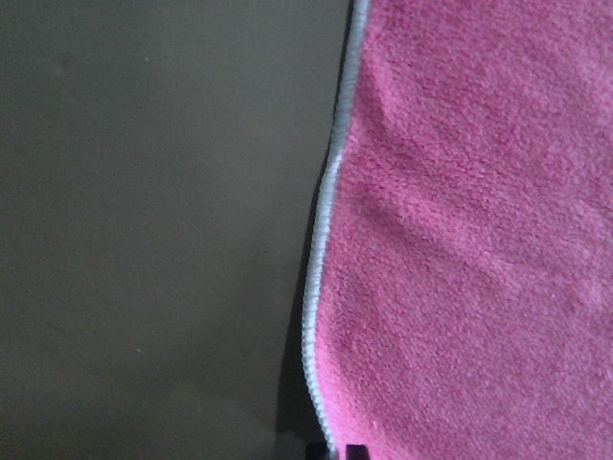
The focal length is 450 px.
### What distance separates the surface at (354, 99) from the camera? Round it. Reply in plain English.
The distance from the camera to the surface at (354, 99) is 17 centimetres.

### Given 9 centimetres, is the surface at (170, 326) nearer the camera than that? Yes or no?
No.

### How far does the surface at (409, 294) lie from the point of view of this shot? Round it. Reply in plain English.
The distance between the camera and the surface at (409, 294) comes out to 18 centimetres.

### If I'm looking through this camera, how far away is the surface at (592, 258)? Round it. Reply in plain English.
Measured from the camera, the surface at (592, 258) is 18 centimetres away.

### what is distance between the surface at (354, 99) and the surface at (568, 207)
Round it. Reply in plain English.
A straight line from the surface at (354, 99) to the surface at (568, 207) would be 10 centimetres long.

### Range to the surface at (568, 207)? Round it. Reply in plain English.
The depth of the surface at (568, 207) is 18 centimetres.

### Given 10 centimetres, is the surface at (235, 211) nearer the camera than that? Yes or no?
No.

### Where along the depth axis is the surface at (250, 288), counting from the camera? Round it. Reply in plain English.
By my estimate, the surface at (250, 288) is 18 centimetres from the camera.

